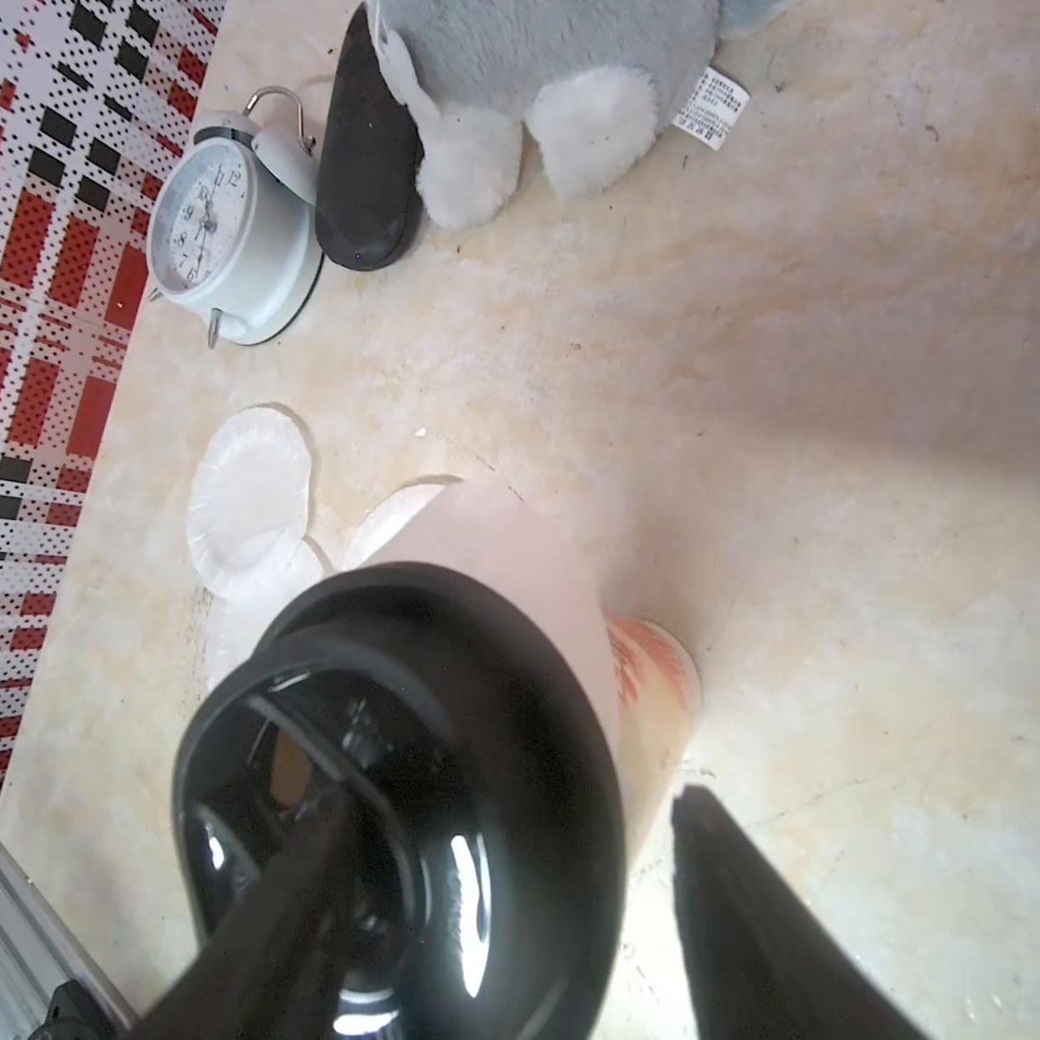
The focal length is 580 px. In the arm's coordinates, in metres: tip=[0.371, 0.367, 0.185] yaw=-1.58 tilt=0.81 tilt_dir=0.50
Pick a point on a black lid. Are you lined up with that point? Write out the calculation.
Black lid: at (427, 698)
Where the gripper would land, going straight down: (514, 843)
Offset right in the picture ≈ -0.006 m
Offset up in the picture ≈ 0.022 m
Picture right, in the arm's axes = (cos(yaw), sin(yaw)) = (cos(-1.58), sin(-1.58)) = (-0.009, -1.000)
Picture up, in the arm's axes = (-sin(yaw), cos(yaw)) = (1.000, -0.009)
Move = offset right · picture right + offset up · picture up = -0.006 · (-0.009, -1.000) + 0.022 · (1.000, -0.009) = (0.022, 0.006) m
Goal = tip + move = (0.371, 0.367) + (0.022, 0.006) = (0.393, 0.373) m
Length of the move = √(0.022² + 0.006²) = 0.023 m
Lined up (within 0.02 m)? 0.023 ≥ 0.02, so no
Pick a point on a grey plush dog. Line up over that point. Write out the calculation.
Grey plush dog: at (583, 70)
Where the gripper would land, going straight down: (514, 843)
Offset right in the picture ≈ -0.021 m, ignoring height (the point only appears right of the landing spot because of the viewpoint)
Offset up in the picture ≈ 0.256 m
Picture right, in the arm's axes = (cos(yaw), sin(yaw)) = (cos(-1.58), sin(-1.58)) = (-0.009, -1.000)
Picture up, in the arm's axes = (-sin(yaw), cos(yaw)) = (1.000, -0.009)
Move = offset right · picture right + offset up · picture up = -0.021 · (-0.009, -1.000) + 0.256 · (1.000, -0.009) = (0.256, 0.019) m
Goal = tip + move = (0.371, 0.367) + (0.256, 0.019) = (0.627, 0.386) m
Length of the move = √(0.256² + 0.019²) = 0.257 m
Already lined up (within 0.02 m)? 0.257 ≥ 0.02, so no
